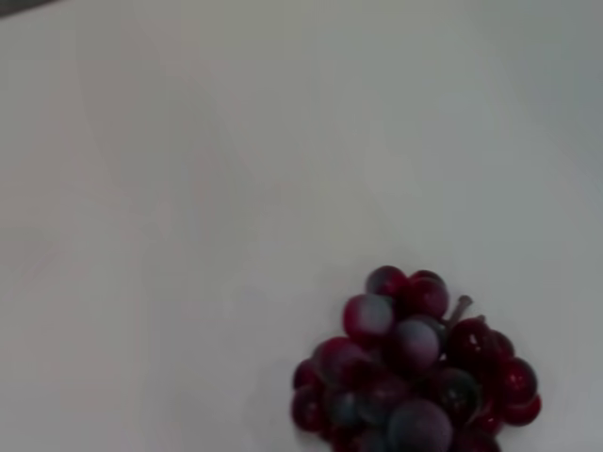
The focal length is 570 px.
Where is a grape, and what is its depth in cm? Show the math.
Position in the image: (367, 313)
Opposite edges: (368, 295), (368, 347)
Span in pixels = 347 - 295 = 52 px
Real span ≈ 2.1 cm
Depth = focal length × real span / span in pixels = 570 × 2.1 / 52 = 23.0 cm
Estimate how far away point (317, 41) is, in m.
0.36
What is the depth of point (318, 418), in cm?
23.2
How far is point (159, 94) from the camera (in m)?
0.35
